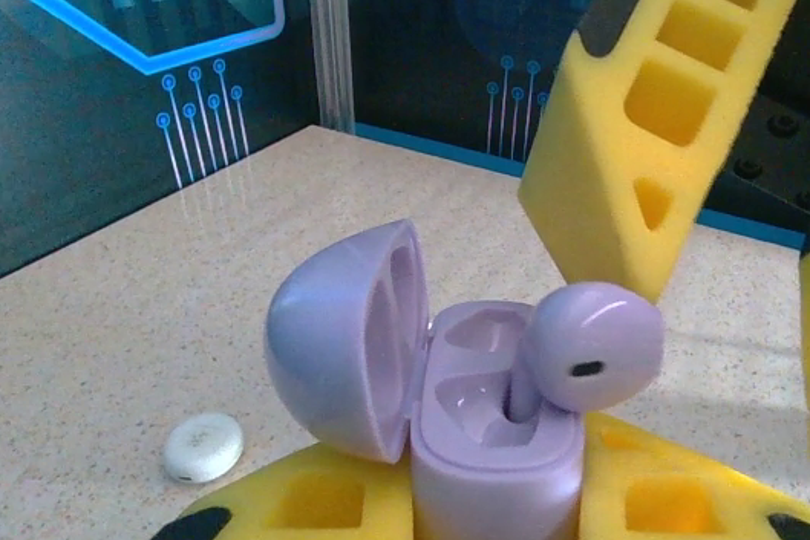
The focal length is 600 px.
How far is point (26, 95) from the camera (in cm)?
53.5
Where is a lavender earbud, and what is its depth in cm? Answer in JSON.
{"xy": [591, 340], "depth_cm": 6.3}
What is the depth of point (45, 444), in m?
0.402
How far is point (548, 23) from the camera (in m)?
0.736
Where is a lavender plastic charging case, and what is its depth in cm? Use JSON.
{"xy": [360, 370], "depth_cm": 5.8}
